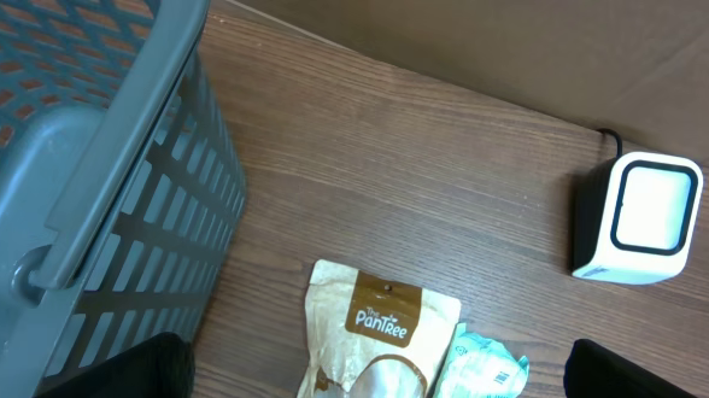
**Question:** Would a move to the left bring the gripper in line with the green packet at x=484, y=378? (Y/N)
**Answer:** N

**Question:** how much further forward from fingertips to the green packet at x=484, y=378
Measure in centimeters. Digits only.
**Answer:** 19.8

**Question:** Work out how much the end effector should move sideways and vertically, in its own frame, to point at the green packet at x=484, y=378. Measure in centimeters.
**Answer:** 10.3 to the right / 23.0 down

